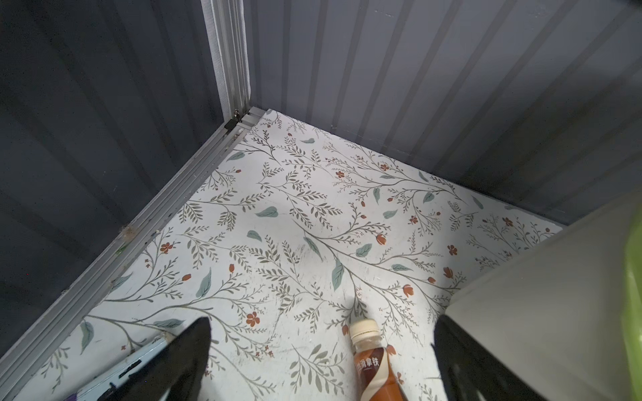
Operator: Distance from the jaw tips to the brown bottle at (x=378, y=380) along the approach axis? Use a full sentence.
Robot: Projected onto the approach axis, the distance from the fingertips to the brown bottle at (x=378, y=380) comes to 5.8 centimetres.
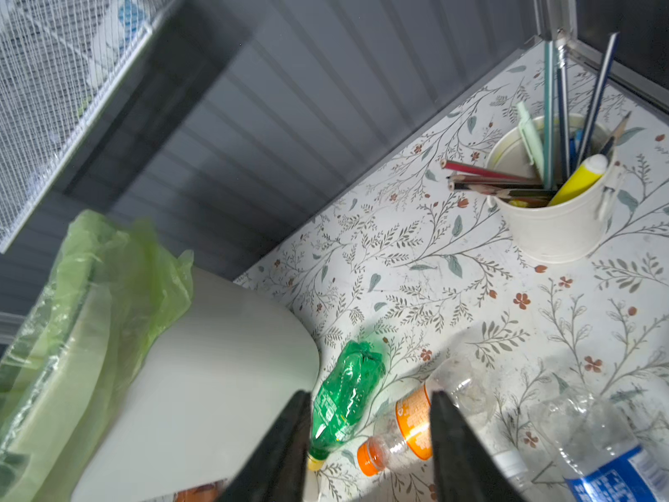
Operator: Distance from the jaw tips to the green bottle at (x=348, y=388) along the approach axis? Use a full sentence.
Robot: Projected onto the approach axis, the distance from the fingertips to the green bottle at (x=348, y=388) comes to 17.8 centimetres.
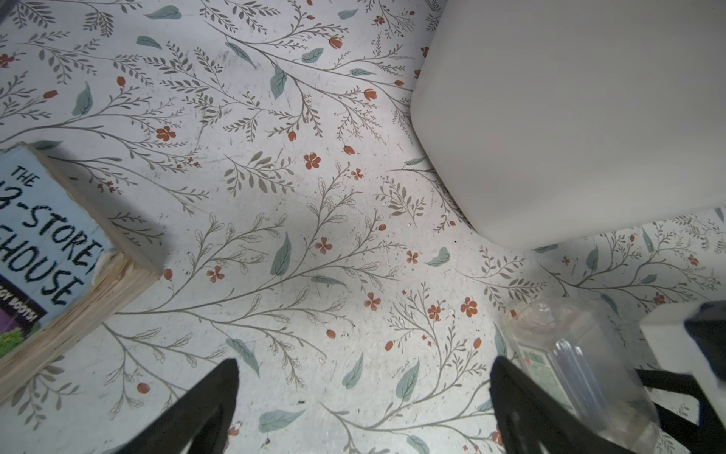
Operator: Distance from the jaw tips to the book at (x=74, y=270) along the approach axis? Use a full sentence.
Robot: Projected onto the approach axis, the distance from the fingertips to the book at (x=74, y=270) comes to 6.9 centimetres.
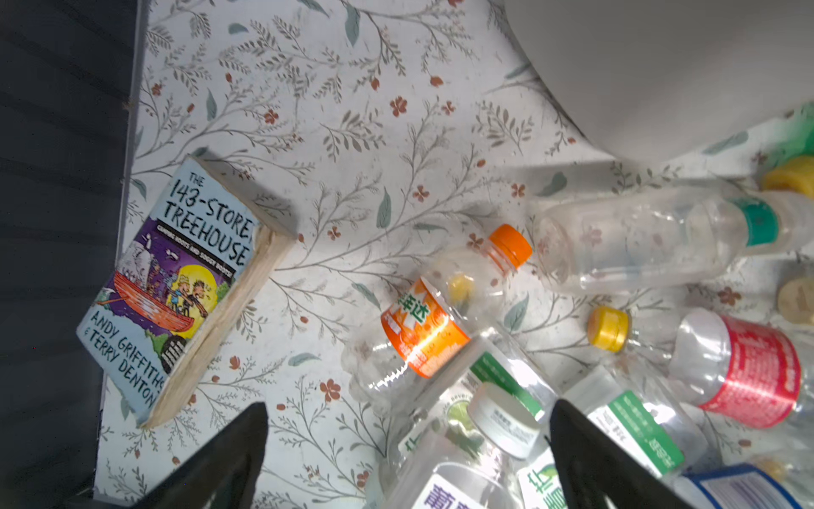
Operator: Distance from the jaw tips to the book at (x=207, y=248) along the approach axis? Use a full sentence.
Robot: Projected onto the approach axis, the distance from the fingertips to the book at (x=207, y=248) comes to 17.1 centimetres.
